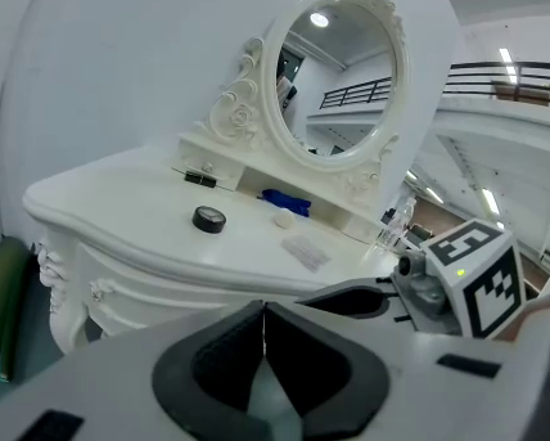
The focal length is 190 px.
Let me know the depth of the spot at (185, 298). Report lengths in centimetres. 21.1
depth from camera for the spot at (100, 184)
Report lengths in centimetres. 22.6
The spot at (138, 324) closer than 37cm to the lens? Answer yes or no. yes
So how far away from us is the spot at (81, 181) in this picture? Report lengths in centimetres. 20.3
Quick one: depth of the spot at (256, 189)? Report lengths in centimetres. 58.9
Tell me the distance between the camera and the spot at (204, 188). Report lengths in centimetres. 42.3
